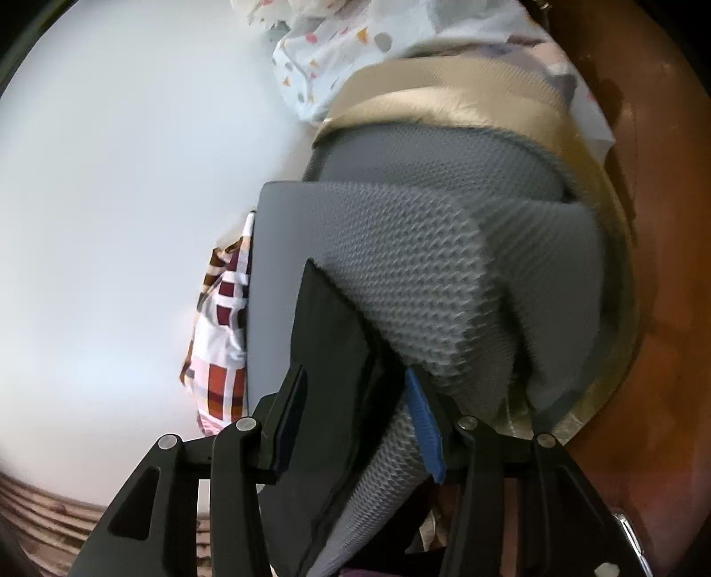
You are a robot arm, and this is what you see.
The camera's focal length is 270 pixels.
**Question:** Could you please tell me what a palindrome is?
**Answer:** A palindrome is a word or phrase that reads the same forwards and backwards, such as "level".

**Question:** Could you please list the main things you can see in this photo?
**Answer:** I can see a black gripper, a black cloth, grey textured material with gold-coloured trim, a checked cloth, a spotted white material, a pale wall and a reddish-brown surface.

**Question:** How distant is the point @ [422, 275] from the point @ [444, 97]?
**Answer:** about 18.8 cm

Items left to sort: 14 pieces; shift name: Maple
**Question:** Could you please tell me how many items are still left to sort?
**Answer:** 14 pieces.

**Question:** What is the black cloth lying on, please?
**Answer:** The grey textured material.

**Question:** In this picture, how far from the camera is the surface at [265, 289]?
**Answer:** about 44.6 cm

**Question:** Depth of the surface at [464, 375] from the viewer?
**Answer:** about 10.9 cm

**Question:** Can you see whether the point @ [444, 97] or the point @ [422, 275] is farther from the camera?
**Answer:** the point @ [444, 97]

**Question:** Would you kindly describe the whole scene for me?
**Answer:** A gripper reaches in from the bottom of the view towards a dark cloth lying on grey, textured material. Patterned fabrics and a shiny gold-coloured band can be seen further back. A plain pale surface fills the left side, and a glossy reddish-brown one is on the right.

